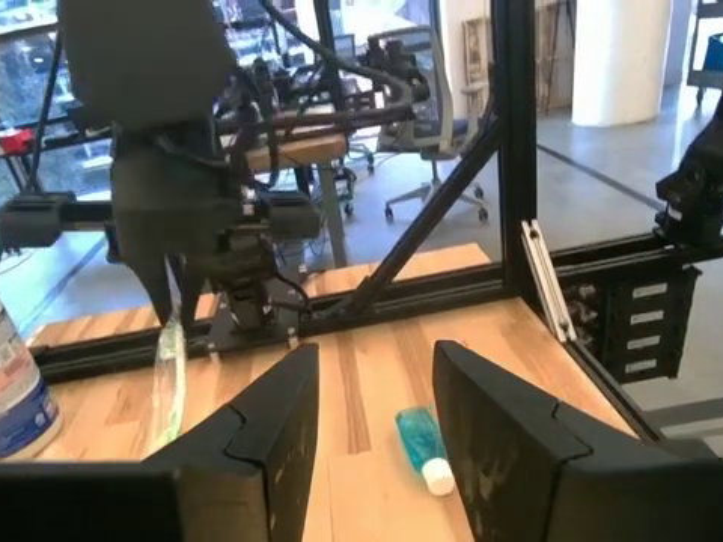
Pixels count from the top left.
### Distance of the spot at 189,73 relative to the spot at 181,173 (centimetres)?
roughly 5.8 centimetres

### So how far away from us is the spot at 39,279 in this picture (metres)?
Close to 3.250 metres.

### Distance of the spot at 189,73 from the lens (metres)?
About 0.191 metres from the camera.

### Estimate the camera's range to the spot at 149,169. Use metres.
It's roughly 0.232 metres from the lens.

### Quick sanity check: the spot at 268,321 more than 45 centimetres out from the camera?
Yes

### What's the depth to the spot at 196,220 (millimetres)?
The depth is 232 millimetres.

